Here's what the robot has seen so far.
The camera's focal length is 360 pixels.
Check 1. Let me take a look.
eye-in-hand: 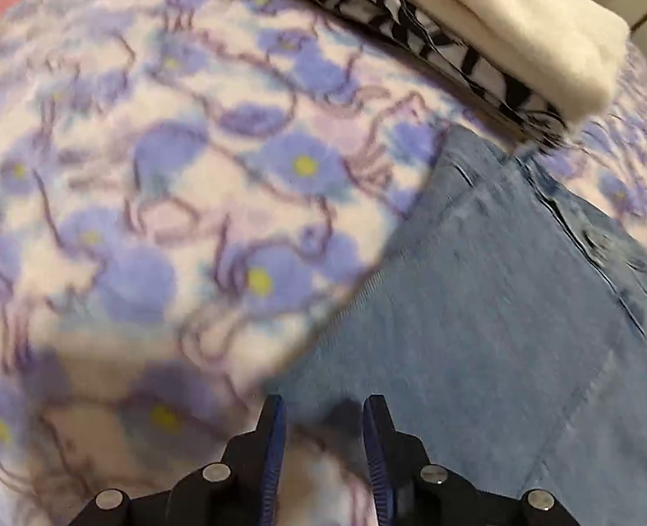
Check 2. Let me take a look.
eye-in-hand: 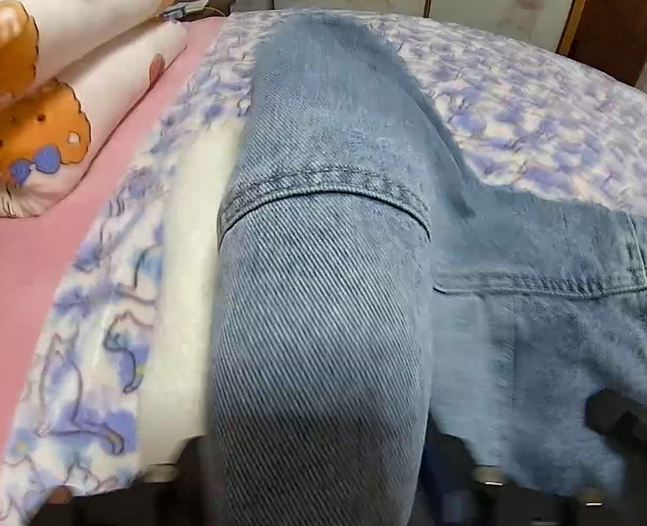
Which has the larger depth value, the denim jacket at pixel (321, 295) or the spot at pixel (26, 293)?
The spot at pixel (26, 293) is further away.
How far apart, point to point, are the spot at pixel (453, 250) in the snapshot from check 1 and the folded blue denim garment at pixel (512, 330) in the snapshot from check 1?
About 2.1 inches, straight-line.
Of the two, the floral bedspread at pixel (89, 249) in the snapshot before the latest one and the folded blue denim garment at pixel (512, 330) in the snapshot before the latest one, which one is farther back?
The folded blue denim garment is the more distant one.
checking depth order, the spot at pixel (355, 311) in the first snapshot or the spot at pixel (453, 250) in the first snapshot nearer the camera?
It's the spot at pixel (355, 311) in the first snapshot.
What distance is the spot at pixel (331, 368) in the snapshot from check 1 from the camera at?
Looks like 5.7 inches.
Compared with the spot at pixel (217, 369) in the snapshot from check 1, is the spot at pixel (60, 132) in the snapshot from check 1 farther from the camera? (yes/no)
Yes
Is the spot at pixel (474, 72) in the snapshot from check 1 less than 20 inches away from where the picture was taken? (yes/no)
Yes
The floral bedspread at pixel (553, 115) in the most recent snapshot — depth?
Estimated at 21.7 inches.
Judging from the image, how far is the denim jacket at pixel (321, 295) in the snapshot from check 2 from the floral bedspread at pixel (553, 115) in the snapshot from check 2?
It's about 28.2 inches.
